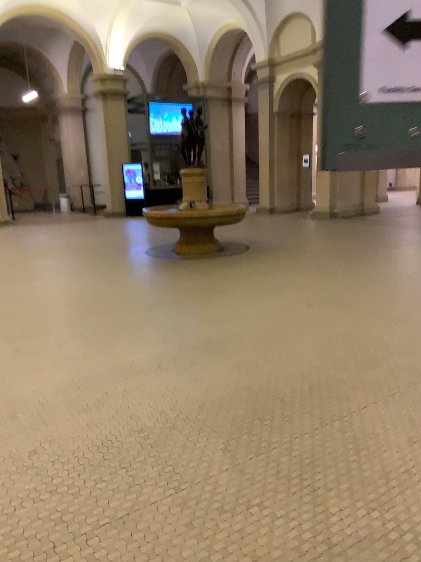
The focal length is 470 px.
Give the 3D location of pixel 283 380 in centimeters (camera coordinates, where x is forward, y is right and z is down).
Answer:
(322, 51, 72)

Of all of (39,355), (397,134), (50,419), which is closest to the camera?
(397,134)

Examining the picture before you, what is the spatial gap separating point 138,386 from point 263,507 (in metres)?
1.41

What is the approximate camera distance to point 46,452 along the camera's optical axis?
2461mm

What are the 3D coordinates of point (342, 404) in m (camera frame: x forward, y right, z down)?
(2.85, 0.81, 0.79)

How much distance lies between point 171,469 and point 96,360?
1.58m

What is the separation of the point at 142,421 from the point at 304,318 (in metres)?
2.24

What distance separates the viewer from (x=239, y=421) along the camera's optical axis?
8.85 feet

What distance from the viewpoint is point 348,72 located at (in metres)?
0.61

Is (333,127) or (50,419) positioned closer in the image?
(333,127)

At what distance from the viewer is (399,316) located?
14.6 feet

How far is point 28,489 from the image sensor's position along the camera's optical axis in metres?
2.17

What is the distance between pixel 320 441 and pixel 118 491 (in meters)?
1.06

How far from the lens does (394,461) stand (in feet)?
7.48

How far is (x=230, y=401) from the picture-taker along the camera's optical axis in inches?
116

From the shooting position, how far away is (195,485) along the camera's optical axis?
7.08 ft

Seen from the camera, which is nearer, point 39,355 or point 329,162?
point 329,162

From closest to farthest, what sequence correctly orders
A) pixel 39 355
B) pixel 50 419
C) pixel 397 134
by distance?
pixel 397 134 → pixel 50 419 → pixel 39 355

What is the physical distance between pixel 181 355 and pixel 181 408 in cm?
86

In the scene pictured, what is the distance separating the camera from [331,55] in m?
0.62

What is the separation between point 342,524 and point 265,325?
2.52 m

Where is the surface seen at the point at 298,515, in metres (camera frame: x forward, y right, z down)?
(1.95, 0.37, 1.01)

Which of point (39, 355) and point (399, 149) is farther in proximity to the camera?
point (39, 355)
